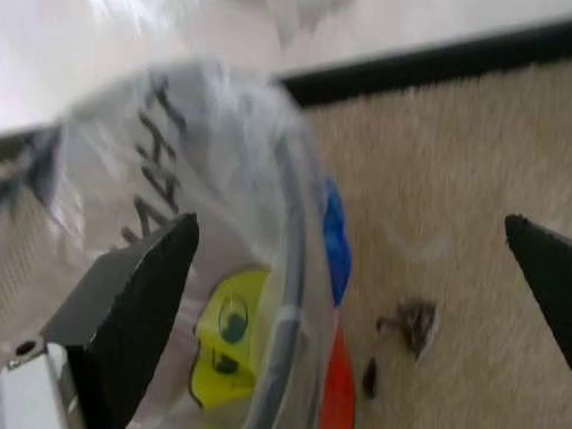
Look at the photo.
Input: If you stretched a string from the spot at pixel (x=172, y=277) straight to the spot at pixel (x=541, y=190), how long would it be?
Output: Close to 0.429 m.
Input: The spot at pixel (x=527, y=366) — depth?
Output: I'd estimate 0.338 m.
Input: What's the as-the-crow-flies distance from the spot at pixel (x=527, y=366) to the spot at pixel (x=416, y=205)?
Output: Roughly 0.172 m in a straight line.
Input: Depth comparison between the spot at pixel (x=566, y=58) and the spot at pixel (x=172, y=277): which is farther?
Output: The spot at pixel (x=566, y=58) is farther.
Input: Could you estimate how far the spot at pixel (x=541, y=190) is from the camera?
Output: The spot at pixel (x=541, y=190) sits about 0.391 m away.
